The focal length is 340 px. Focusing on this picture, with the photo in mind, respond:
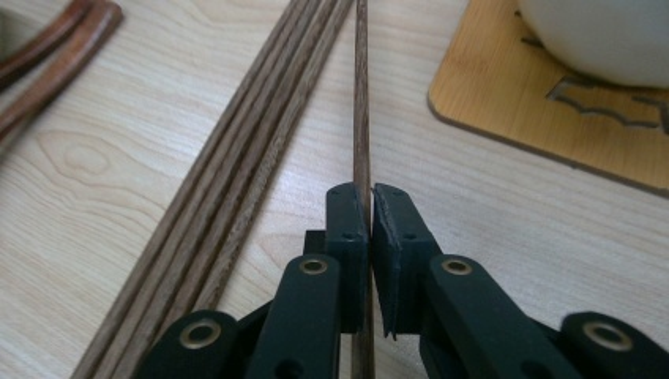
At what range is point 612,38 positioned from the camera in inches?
4.23

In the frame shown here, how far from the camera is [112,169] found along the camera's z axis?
0.508ft

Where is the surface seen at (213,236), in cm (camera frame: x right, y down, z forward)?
(-4.7, 1.8, 13.5)

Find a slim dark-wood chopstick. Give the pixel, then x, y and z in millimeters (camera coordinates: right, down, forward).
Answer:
[362, 95], at (12, -39, 144)

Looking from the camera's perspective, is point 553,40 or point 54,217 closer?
point 553,40

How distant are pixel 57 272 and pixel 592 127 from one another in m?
0.225

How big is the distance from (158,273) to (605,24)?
0.572 feet

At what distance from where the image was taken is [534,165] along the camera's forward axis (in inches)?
5.40

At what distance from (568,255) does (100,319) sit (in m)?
0.177

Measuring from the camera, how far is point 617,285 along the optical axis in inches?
4.65

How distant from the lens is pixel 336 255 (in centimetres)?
7.7

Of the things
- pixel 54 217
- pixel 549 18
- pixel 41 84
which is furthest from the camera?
pixel 41 84

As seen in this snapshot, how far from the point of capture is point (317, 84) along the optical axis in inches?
6.36

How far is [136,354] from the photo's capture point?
0.395 ft

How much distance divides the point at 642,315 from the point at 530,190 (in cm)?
5.3

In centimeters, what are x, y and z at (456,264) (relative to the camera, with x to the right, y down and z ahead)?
(2.6, 1.6, 7.1)

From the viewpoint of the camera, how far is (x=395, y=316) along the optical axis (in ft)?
0.255

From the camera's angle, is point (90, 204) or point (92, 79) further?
point (92, 79)
